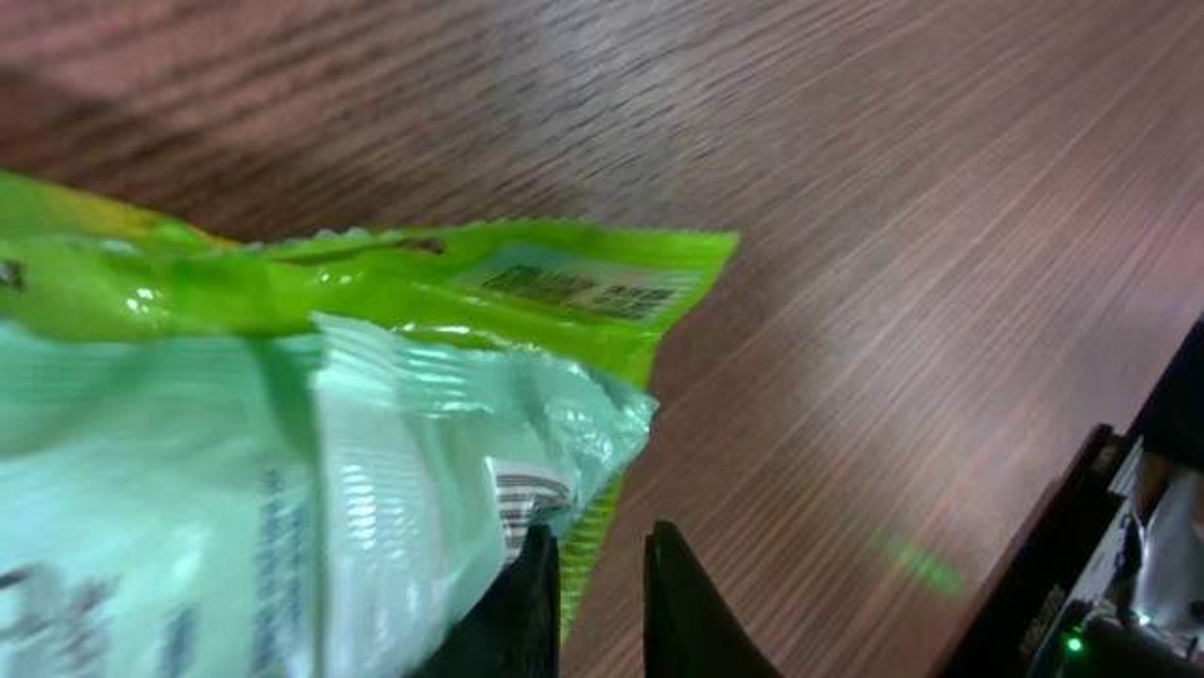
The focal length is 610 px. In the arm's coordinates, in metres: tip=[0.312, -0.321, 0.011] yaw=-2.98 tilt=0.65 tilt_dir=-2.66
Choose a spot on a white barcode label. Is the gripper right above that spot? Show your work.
White barcode label: at (561, 272)
Spot straight below the gripper: (522, 491)
Offset right in the image ~ 0.003 m
Offset up in the image ~ 0.042 m
Image right, in the arm's axes = (cos(yaw), sin(yaw)) = (cos(-2.98), sin(-2.98)) = (-0.987, -0.161)
Image up, in the arm's axes = (-sin(yaw), cos(yaw)) = (0.161, -0.987)
Move = offset right * image right + offset up * image up = 0.003 * (-0.987, -0.161) + 0.042 * (0.161, -0.987) = (0.004, -0.042) m
Goal = tip + move = (0.312, -0.321) + (0.004, -0.042) = (0.316, -0.363) m
Length of the move = sqrt(0.004**2 + (-0.042)**2) = 0.042 m
Lined up (within 0.02 m)? 0.042 >= 0.02, so no
